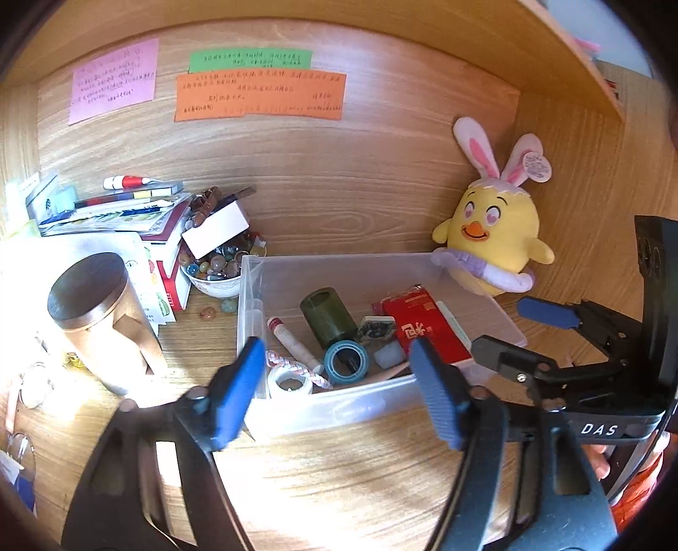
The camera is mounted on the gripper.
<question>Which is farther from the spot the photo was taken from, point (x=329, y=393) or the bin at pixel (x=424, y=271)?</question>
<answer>bin at pixel (x=424, y=271)</answer>
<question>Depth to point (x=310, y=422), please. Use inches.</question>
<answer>7.0</answer>
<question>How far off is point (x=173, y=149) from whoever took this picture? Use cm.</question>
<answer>24.9</answer>
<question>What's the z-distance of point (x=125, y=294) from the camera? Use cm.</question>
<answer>15.5</answer>
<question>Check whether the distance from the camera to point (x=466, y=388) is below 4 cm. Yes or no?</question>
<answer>No.</answer>
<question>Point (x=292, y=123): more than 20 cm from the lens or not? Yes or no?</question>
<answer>Yes.</answer>
